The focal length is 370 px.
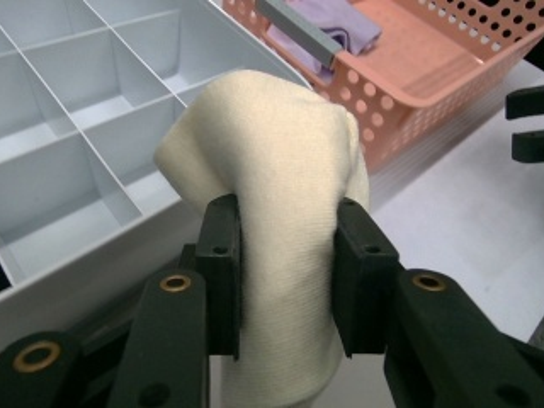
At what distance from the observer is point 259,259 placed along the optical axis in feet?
0.25

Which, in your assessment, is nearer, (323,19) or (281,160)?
(281,160)

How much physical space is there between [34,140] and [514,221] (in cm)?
36.9

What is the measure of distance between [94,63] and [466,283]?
11.94 inches

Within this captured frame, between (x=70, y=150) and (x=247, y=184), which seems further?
(x=70, y=150)

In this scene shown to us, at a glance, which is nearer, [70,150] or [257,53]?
[70,150]

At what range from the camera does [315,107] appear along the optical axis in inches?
3.39

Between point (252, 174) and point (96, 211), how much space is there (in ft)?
0.59

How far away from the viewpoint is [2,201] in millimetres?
184

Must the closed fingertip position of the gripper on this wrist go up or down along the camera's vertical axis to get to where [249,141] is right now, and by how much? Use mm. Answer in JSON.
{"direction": "up", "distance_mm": 20}

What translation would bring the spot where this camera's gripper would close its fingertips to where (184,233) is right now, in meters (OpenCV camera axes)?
(-0.048, 0.009, 0.079)

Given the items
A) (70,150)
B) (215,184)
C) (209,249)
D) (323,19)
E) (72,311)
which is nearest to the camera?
(209,249)

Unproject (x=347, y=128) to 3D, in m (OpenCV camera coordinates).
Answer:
(0.018, -0.018, 0.089)

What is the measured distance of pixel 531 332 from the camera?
0.25 meters

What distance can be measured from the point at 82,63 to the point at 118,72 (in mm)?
27

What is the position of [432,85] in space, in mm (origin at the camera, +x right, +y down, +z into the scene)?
(163, -121, 389)

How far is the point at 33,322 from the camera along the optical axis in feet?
0.48

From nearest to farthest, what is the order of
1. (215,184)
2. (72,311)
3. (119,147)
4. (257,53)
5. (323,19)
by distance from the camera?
1. (215,184)
2. (72,311)
3. (119,147)
4. (257,53)
5. (323,19)

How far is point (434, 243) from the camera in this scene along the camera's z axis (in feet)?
0.91

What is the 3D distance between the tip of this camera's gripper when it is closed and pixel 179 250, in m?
0.11

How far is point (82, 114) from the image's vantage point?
265 mm

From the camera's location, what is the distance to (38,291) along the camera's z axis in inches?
5.17

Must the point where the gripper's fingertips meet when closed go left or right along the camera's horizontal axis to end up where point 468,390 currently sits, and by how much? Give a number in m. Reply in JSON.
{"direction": "right", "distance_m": 0.023}

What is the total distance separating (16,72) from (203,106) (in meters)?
0.20

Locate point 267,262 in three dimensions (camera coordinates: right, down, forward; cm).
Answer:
(-0.1, 1.2, 7.5)

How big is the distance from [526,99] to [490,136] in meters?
0.06

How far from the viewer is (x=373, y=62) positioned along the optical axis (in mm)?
392
